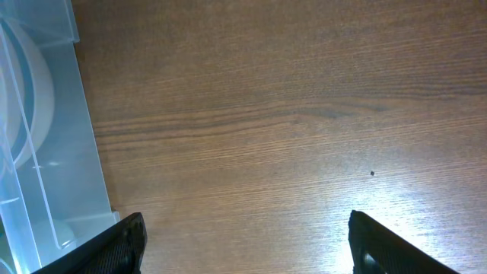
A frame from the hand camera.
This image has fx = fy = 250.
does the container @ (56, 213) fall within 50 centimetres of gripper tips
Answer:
Yes.
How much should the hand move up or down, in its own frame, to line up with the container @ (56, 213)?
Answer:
Down by 14.2 centimetres.
